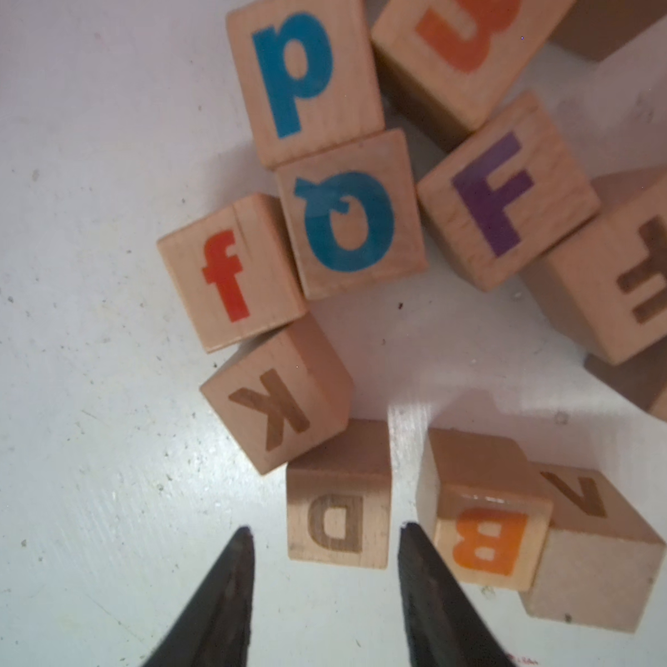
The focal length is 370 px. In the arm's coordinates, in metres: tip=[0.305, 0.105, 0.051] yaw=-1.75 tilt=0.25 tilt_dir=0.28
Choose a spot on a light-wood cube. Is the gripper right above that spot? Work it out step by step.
Light-wood cube: pixel (643, 269)
Spot straight below the gripper: (340, 514)
Gap right in the image ≈ 0.066 m
Gap up in the image ≈ 0.066 m
Image right, in the arm's axes = (cos(yaw), sin(yaw)) = (cos(-1.75), sin(-1.75)) = (-0.178, -0.984)
Image up, in the arm's axes = (-sin(yaw), cos(yaw)) = (0.984, -0.178)
Move = gap right · image right + gap up · image up = 0.066 · (-0.178, -0.984) + 0.066 · (0.984, -0.178) = (0.053, -0.077) m
Target = tip + move = (0.305, 0.105) + (0.053, -0.077) = (0.358, 0.028) m
Distance to move = √(0.053² + (-0.077)²) = 0.093 m
Lined up (within 0.02 m)? 0.093 ≥ 0.02, so no
